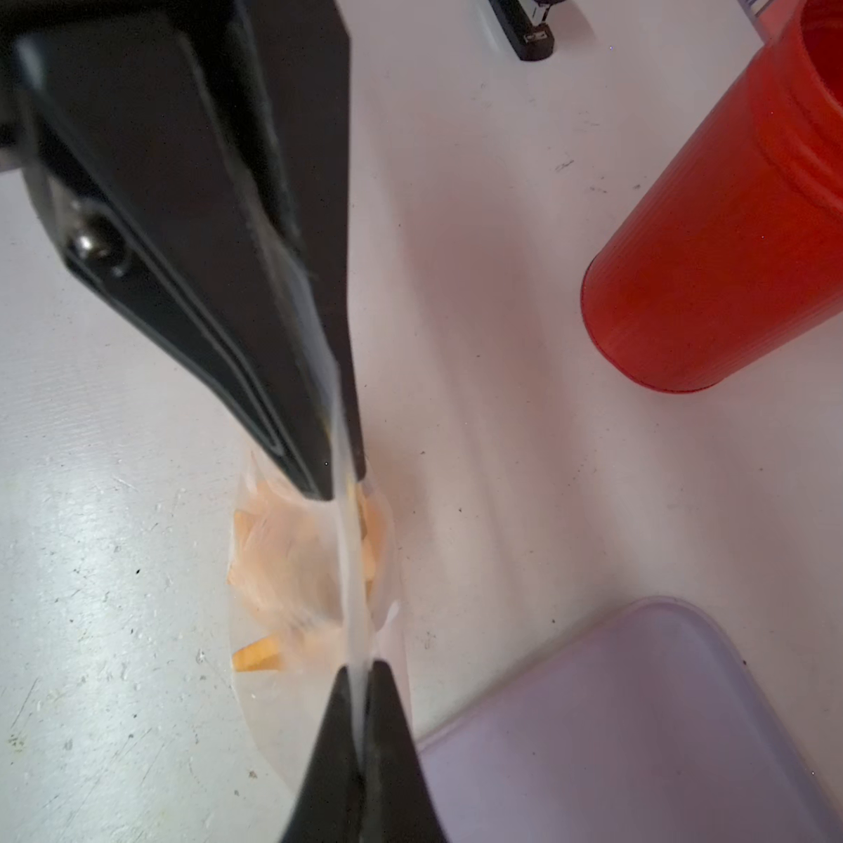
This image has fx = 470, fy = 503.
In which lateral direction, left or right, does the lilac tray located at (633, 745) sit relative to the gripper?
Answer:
right
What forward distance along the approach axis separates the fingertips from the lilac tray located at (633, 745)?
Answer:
approx. 3.3 inches
